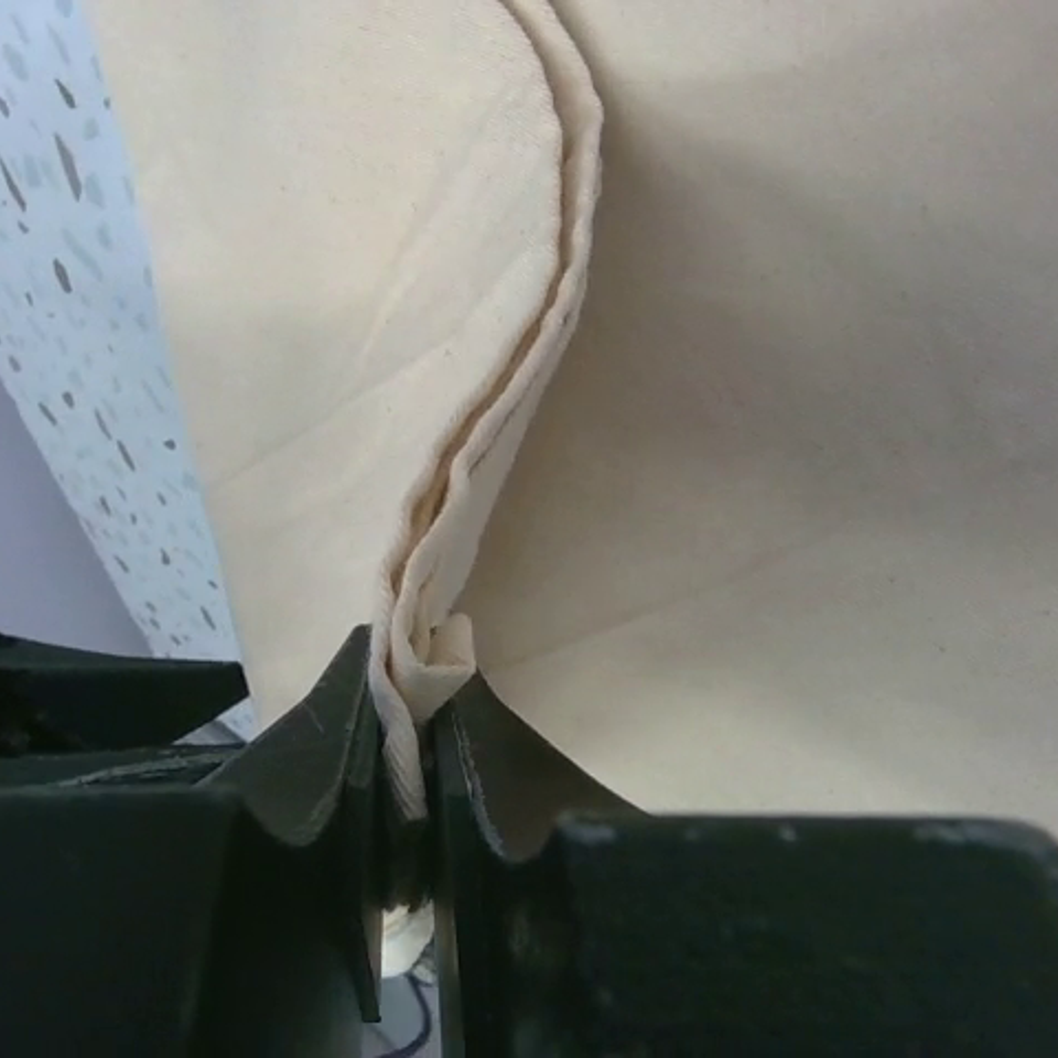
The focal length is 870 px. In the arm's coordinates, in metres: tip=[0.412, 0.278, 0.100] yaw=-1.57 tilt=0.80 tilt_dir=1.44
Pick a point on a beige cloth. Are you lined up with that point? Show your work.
Beige cloth: at (787, 574)
Where the gripper would land if it went straight down: (676, 442)
Offset right in the picture ≈ 0.031 m
Offset up in the picture ≈ -0.021 m
Picture right, in the arm's axes = (cos(yaw), sin(yaw)) = (cos(-1.57), sin(-1.57)) = (0.001, -1.000)
Picture up, in the arm's axes = (-sin(yaw), cos(yaw)) = (1.000, 0.001)
Move = offset right × picture right + offset up × picture up = 0.031 × (0.001, -1.000) + (-0.021) × (1.000, 0.001) = (-0.021, -0.031) m
New position = tip + move = (0.412, 0.278) + (-0.021, -0.031) = (0.391, 0.247) m
Length of the move = √((-0.021)² + (-0.031)²) = 0.037 m
Lined up (within 0.02 m)? 0.037 ≥ 0.02, so no
